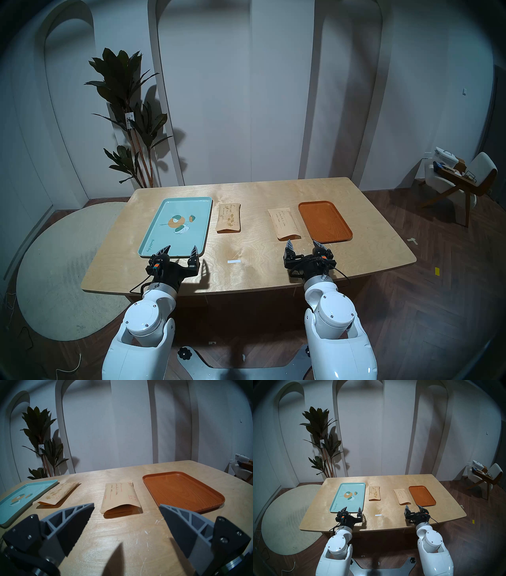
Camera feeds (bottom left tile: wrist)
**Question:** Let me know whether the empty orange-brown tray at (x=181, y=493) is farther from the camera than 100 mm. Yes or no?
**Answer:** Yes

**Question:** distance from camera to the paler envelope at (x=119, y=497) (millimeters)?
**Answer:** Around 237 mm

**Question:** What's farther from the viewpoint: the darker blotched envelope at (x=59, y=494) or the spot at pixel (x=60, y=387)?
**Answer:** The spot at pixel (x=60, y=387)

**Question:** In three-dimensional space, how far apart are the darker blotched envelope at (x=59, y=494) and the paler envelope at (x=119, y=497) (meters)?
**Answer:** Around 0.204 m

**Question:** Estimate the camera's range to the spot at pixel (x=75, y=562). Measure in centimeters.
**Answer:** Around 12.4 cm

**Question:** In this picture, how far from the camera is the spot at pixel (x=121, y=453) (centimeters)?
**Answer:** Around 147.4 cm

